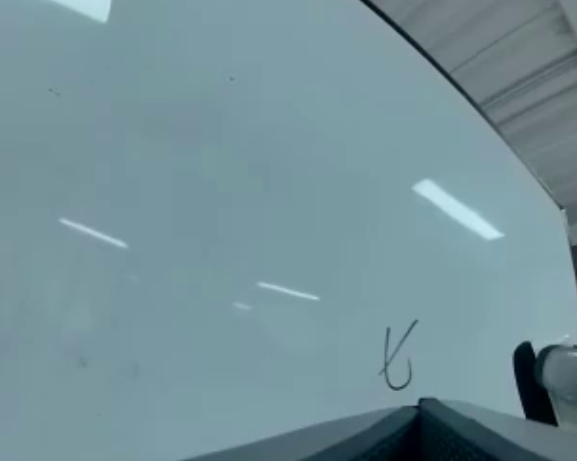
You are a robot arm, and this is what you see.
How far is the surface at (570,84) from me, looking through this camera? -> around 101.7 centimeters
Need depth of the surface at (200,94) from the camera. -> around 21.0 centimeters
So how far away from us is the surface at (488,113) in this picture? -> around 142.4 centimeters
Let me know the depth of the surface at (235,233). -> around 19.0 centimeters
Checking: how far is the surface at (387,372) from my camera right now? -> around 19.4 centimeters
